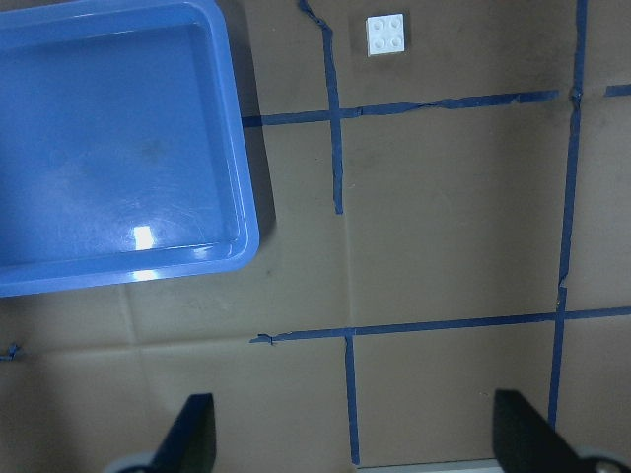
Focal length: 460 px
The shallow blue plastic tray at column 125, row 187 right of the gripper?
No.

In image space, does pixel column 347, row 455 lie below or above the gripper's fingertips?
Below.

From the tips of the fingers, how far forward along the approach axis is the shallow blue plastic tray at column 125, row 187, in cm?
32.1

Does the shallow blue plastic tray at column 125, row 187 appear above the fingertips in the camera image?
Yes.

